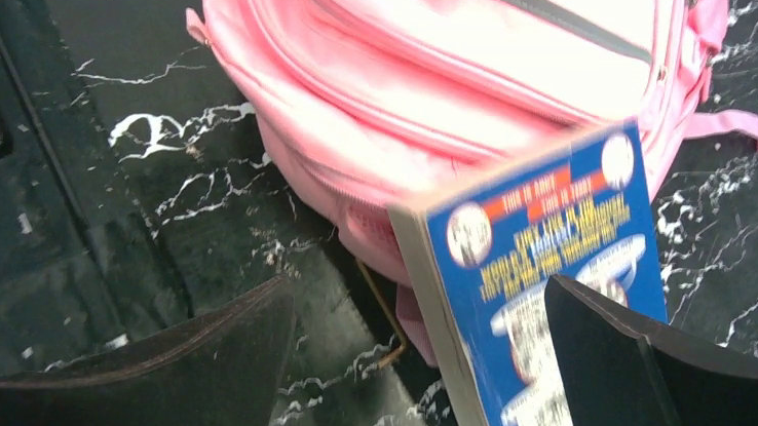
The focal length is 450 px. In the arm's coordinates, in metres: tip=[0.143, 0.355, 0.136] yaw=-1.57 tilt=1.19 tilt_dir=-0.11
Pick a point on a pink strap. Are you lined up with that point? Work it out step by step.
Pink strap: pixel (732, 120)
Going straight down, the gripper lands at: (367, 319)
Error right in the picture ~ 0.303 m
Error up in the picture ~ 0.169 m
Picture right, in the arm's axes = (cos(yaw), sin(yaw)) = (cos(-1.57), sin(-1.57)) = (0.001, -1.000)
Picture up, in the arm's axes = (-sin(yaw), cos(yaw)) = (1.000, 0.001)
Move = error right * picture right + error up * picture up = 0.303 * (0.001, -1.000) + 0.169 * (1.000, 0.001) = (0.169, -0.303) m
Target = tip + move = (0.143, 0.355) + (0.169, -0.303) = (0.312, 0.052) m
Distance to move = sqrt(0.169**2 + (-0.303)**2) = 0.347 m
Lined up (within 0.02 m)? 0.347 >= 0.02, so no
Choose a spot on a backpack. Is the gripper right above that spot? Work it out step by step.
Backpack: pixel (409, 76)
Going straight down, the gripper lands at: (367, 319)
Error right in the picture ~ 0.005 m
Error up in the picture ~ 0.109 m
Picture right, in the arm's axes = (cos(yaw), sin(yaw)) = (cos(-1.57), sin(-1.57)) = (0.001, -1.000)
Picture up, in the arm's axes = (-sin(yaw), cos(yaw)) = (1.000, 0.001)
Move = error right * picture right + error up * picture up = 0.005 * (0.001, -1.000) + 0.109 * (1.000, 0.001) = (0.109, -0.005) m
Target = tip + move = (0.143, 0.355) + (0.109, -0.005) = (0.252, 0.350) m
Distance to move = sqrt(0.109**2 + (-0.005)**2) = 0.109 m
Lined up (within 0.02 m)? 0.109 >= 0.02, so no
